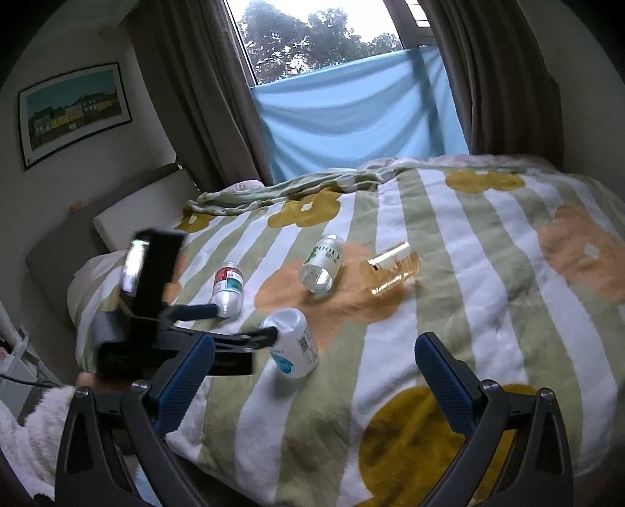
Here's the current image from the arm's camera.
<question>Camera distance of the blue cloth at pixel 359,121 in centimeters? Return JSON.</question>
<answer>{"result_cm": 103.2}</answer>
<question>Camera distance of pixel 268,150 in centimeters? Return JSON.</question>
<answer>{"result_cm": 122.3}</answer>
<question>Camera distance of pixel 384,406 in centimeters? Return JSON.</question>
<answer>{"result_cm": 20.9}</answer>
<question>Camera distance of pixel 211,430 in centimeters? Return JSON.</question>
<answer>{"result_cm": 23.7}</answer>
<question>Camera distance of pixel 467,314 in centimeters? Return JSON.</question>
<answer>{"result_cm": 26.3}</answer>
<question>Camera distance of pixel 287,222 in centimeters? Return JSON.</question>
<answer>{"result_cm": 69.7}</answer>
